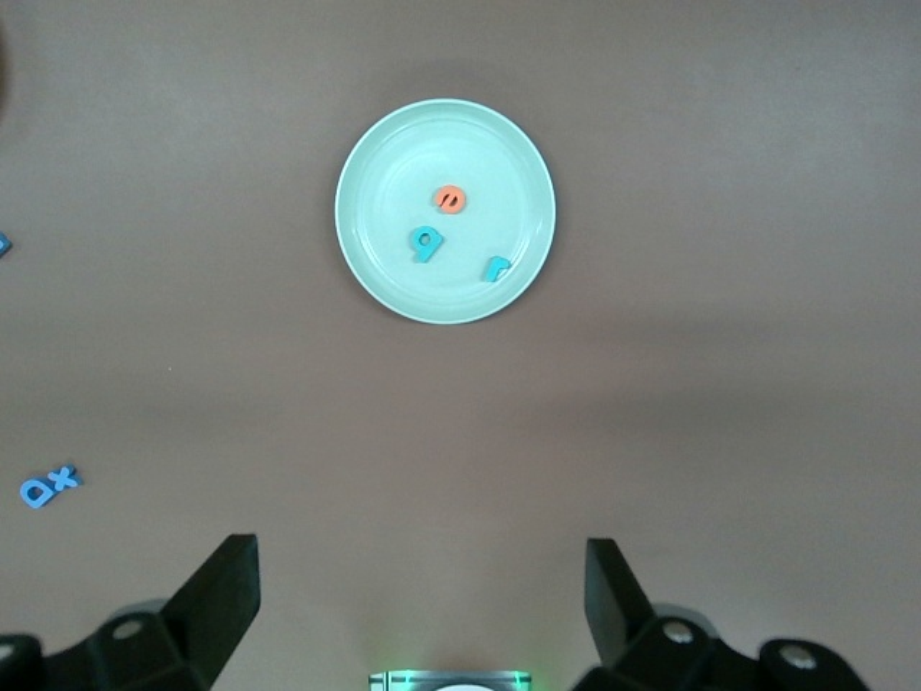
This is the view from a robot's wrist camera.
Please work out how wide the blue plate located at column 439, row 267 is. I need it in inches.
7.8 inches
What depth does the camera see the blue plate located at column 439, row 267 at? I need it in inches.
21.0 inches
